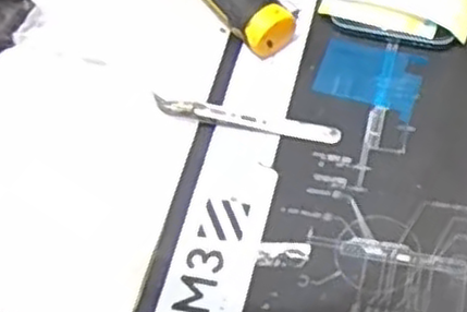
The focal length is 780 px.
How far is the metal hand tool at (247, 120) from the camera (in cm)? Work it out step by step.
Edges: (155, 103), (340, 139)
Physical span across the line of sight ≈ 10.8 cm
Span in pixels = √((340 - 155)² + (139 - 103)²) = 188 px
Depth = focal length × physical span / span in pixels = 780 × 10.8 / 188 = 44.8 cm
